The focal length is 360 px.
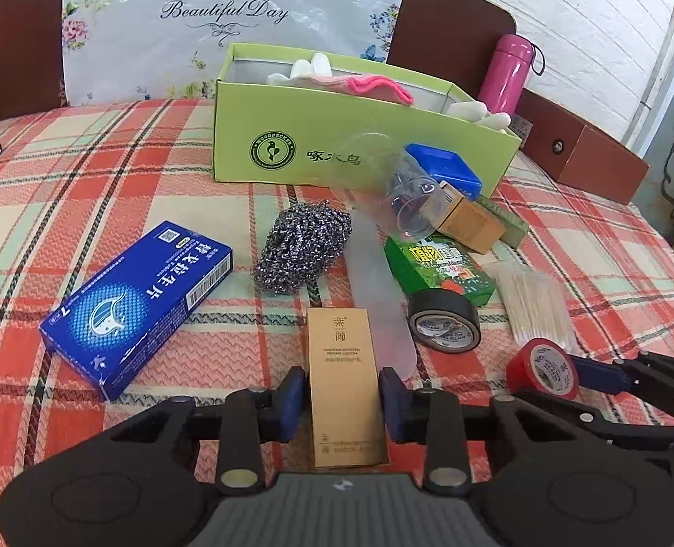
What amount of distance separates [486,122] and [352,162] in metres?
0.134

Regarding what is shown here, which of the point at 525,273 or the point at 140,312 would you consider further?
the point at 525,273

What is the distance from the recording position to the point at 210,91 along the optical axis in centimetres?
43.9

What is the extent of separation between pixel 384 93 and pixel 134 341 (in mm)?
240

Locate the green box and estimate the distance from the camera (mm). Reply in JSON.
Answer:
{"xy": [357, 143], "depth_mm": 275}

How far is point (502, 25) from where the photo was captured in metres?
0.430

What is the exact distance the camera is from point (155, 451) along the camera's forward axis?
0.205ft

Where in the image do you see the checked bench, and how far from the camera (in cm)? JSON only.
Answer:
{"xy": [86, 196], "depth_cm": 23.4}

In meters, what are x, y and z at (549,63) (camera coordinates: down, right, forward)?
(-0.414, 0.406, 0.505)

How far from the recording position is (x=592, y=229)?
1.345 ft

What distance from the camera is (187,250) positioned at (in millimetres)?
191

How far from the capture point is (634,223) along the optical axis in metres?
0.506

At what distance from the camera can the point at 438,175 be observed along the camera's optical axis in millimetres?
252

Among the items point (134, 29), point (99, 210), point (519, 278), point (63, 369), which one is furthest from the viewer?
point (134, 29)

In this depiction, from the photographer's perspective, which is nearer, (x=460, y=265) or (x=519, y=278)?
(x=460, y=265)

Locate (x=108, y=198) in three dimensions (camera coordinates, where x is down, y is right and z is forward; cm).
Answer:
(-6.2, -18.4, 23.8)

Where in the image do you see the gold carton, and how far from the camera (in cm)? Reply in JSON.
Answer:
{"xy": [345, 386], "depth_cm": 13.3}

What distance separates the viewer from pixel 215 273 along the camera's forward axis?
0.192 m

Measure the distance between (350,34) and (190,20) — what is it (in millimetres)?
225

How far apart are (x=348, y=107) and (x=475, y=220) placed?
129 mm
